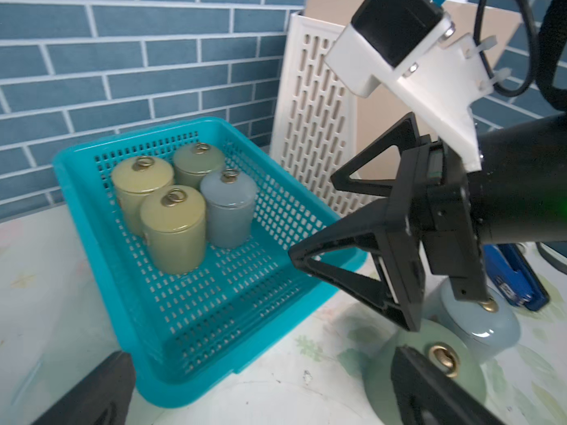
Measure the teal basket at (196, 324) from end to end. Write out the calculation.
Physical size ≈ 25.6 cm
Endpoints: (99, 287), (323, 203)
Size in the image = sqrt((323 - 99)^2 + (287 - 203)^2) = 239 px
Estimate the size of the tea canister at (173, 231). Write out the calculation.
Physical size ≈ 11.1 cm
Endpoints: (172, 185), (174, 274)
Size in the image = sqrt((174 - 172)^2 + (274 - 185)^2) = 89 px
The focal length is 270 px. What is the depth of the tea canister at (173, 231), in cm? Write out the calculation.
Depth = focal length * physical size / size in the image = 270 * 11.1 / 89 = 33.7 cm
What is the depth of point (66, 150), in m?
0.369
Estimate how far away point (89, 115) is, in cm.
42.3
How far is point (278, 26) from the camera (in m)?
0.522
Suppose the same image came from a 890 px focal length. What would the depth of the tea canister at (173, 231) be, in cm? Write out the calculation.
Depth = focal length * physical size / size in the image = 890 * 11.1 / 89 = 111.0 cm
